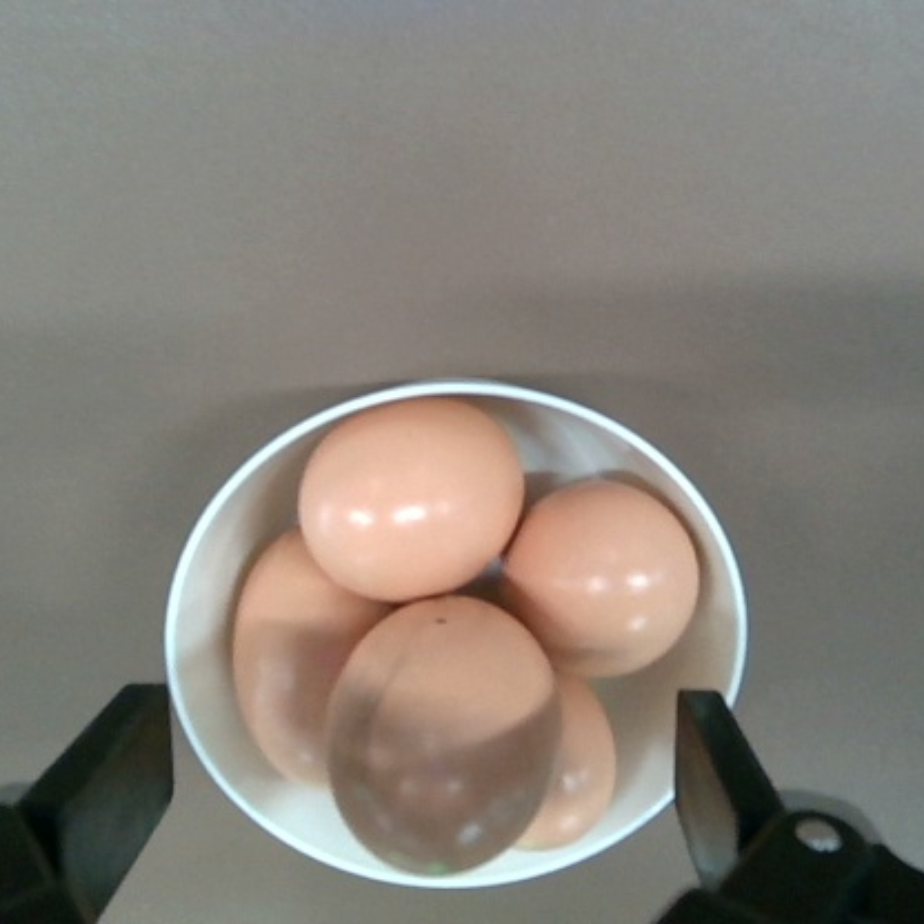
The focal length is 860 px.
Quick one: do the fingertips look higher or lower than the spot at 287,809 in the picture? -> Higher.
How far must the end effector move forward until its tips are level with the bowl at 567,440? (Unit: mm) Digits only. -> 29
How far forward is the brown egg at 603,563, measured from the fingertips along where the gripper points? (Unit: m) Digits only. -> 0.009
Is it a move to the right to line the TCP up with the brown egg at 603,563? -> Yes.
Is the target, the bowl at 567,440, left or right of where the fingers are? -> right
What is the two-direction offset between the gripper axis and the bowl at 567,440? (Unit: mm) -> 29 to the right; 46 up
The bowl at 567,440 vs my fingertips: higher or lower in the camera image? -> Higher.
